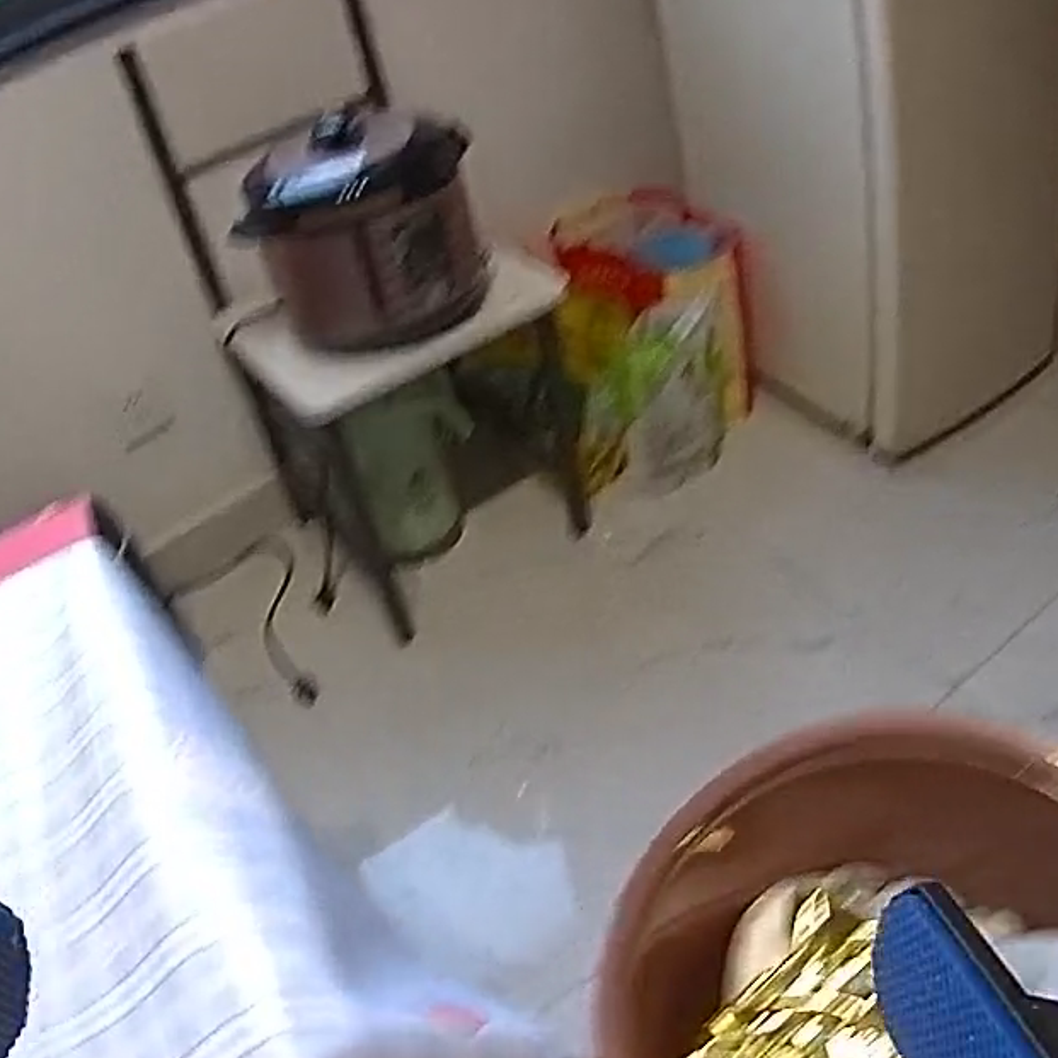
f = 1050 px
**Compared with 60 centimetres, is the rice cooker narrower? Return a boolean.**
true

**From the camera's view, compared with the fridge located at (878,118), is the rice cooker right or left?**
left

